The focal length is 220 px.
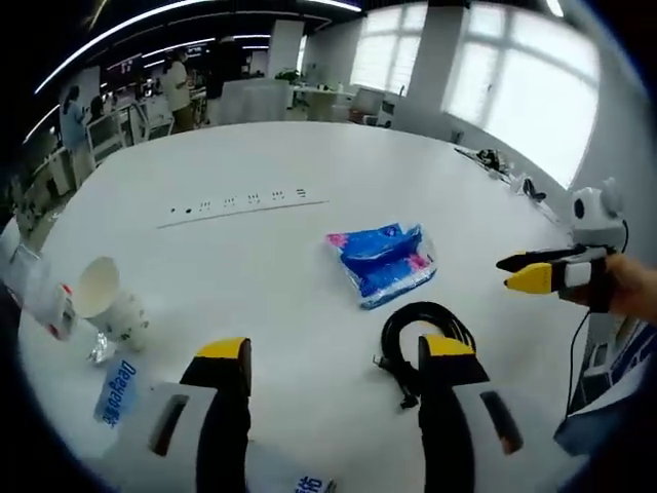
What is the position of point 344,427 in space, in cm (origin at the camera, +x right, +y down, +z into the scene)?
(0.8, 15.3, 13.4)

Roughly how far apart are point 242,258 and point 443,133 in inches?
70.49

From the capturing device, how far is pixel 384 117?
7.807ft

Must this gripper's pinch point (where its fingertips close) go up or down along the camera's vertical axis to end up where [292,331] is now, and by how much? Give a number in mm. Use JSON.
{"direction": "down", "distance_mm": 33}

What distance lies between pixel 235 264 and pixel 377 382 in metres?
0.202

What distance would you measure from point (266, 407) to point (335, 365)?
0.075 metres

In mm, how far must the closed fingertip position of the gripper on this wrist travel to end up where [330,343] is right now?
81

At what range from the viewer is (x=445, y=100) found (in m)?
1.872

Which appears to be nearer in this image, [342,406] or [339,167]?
[342,406]

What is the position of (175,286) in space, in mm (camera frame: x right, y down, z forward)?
(-185, 48, 198)

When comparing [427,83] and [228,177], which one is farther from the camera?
[427,83]

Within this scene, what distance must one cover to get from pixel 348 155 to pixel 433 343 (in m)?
0.538

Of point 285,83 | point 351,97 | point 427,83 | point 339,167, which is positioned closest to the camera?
point 339,167

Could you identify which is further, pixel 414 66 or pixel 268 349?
pixel 414 66

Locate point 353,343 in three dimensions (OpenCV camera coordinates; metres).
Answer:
(0.018, 0.096, 0.196)

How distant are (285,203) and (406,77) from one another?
10.520 ft

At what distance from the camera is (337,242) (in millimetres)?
278

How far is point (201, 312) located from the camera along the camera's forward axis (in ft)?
0.610

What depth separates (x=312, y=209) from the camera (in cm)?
34.3

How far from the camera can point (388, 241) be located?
0.278m

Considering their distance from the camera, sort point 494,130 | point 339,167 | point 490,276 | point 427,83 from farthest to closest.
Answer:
point 427,83 → point 494,130 → point 339,167 → point 490,276

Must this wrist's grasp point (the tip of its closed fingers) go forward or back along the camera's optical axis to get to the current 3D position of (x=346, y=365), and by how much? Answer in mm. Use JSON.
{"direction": "forward", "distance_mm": 54}

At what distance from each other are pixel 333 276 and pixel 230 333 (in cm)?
13.2

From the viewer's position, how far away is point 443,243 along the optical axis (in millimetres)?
337

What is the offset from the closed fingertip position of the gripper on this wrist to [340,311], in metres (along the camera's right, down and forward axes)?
(0.008, 0.020, 0.096)

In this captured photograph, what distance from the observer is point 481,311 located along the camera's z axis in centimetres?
24.3

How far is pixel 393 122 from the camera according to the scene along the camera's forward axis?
4.074ft
